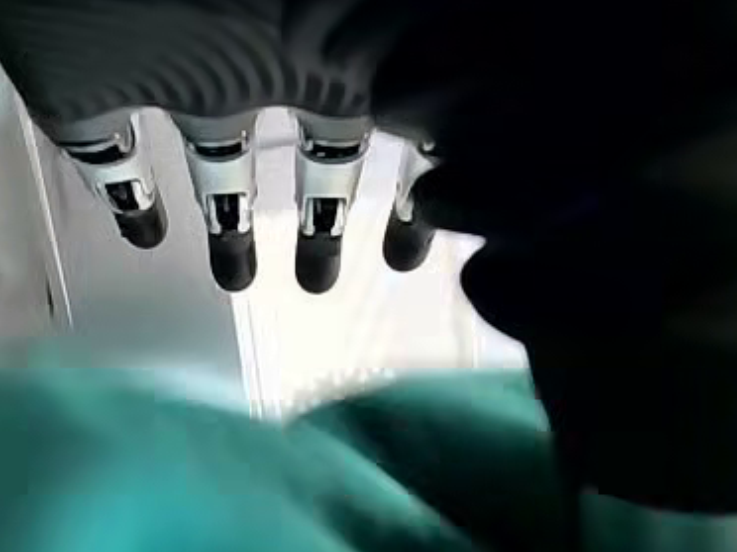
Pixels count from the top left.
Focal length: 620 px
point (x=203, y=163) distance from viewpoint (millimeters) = 142
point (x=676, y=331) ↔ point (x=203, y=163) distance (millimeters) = 107
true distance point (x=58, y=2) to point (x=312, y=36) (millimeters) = 28
